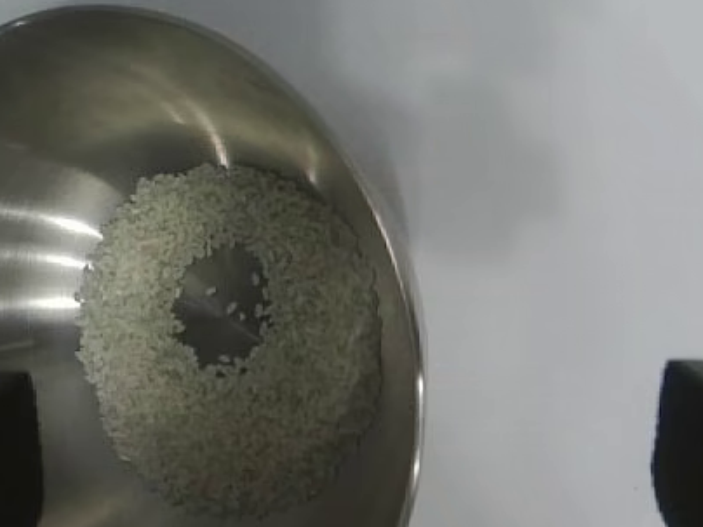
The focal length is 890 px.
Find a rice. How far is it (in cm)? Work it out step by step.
Pixel: (253, 440)
Edge pixels: (229, 169), (229, 515)
Apparent span = 515 - 169 = 346 px
Physical span ≈ 11.6 cm
Depth = focal length * physical span / apparent span = 890 * 11.6 / 346 = 29.8 cm
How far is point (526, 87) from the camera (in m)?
0.292
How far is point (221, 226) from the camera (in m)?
0.315
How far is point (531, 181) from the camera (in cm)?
29.0
